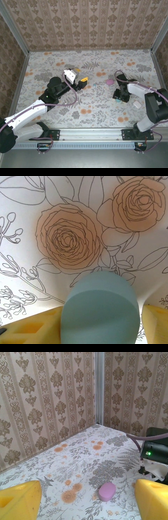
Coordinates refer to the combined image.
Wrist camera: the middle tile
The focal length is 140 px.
Prompt: does the teal case at (100,302) fall within 60 mm of gripper tips
(yes/no)
Response: yes

